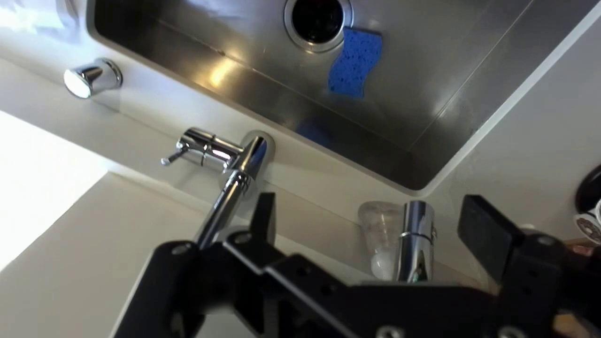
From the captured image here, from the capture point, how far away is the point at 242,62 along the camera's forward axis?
63.4 cm

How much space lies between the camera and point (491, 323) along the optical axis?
0.072 metres

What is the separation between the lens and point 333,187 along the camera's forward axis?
0.568 m

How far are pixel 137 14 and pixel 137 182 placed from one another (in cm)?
30.8

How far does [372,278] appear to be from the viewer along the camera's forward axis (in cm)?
53.8

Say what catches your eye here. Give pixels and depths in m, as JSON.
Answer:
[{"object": "soap dispenser", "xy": [380, 225], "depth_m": 0.545}]

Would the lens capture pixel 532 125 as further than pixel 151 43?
No

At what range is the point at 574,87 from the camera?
0.430 meters

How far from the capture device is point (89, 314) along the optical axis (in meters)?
0.321

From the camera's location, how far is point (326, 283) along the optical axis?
0.087m

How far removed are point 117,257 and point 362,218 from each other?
365 millimetres

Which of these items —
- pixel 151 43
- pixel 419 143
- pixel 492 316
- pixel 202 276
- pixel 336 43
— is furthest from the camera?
pixel 419 143

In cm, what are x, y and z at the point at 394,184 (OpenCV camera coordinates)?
(15.0, 2.4, 56.4)

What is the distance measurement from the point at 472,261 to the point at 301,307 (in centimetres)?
63.5

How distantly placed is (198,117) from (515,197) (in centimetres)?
50.0

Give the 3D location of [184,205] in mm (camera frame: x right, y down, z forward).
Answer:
(-162, 48, 468)

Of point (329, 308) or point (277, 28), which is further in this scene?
point (277, 28)

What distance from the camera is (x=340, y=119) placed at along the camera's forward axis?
66.3cm
